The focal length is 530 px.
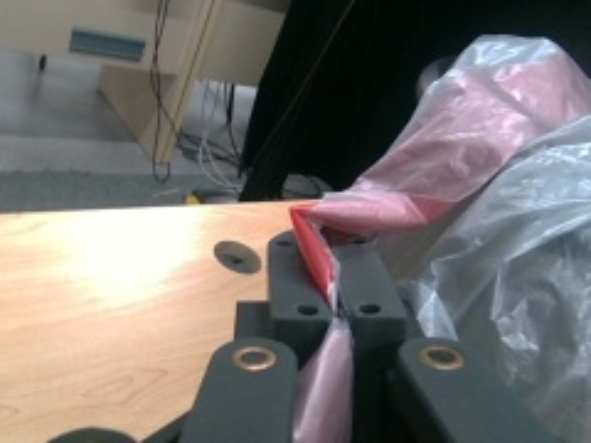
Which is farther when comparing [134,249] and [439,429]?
[134,249]

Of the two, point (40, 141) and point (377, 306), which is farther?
point (40, 141)

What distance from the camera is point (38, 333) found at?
34.6 centimetres

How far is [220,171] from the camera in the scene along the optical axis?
74.87 inches

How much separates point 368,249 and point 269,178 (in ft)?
5.067

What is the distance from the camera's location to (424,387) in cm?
6.7

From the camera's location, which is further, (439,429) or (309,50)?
(309,50)

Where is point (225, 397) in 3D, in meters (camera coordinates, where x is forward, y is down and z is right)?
(0.064, 0.022, -0.009)

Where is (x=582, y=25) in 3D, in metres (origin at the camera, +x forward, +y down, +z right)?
(1.163, -0.407, 0.595)

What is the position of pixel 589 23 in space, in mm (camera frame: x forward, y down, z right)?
(1152, -407, 604)

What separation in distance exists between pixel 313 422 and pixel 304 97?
1.498 meters

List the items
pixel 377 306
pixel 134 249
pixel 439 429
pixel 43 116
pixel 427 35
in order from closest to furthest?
1. pixel 439 429
2. pixel 377 306
3. pixel 134 249
4. pixel 427 35
5. pixel 43 116

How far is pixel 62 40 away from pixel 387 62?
0.878 metres

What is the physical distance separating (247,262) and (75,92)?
171.3 cm

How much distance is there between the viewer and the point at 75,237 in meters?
0.441

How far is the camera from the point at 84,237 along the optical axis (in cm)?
44.6

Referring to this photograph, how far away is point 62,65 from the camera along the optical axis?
82.62 inches

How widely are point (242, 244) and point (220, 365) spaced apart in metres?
0.470

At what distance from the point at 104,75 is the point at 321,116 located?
0.927m

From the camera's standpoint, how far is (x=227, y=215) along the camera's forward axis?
574 mm

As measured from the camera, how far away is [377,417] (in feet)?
0.272

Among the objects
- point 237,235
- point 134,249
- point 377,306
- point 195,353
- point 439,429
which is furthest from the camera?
point 237,235

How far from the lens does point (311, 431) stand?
0.228 ft
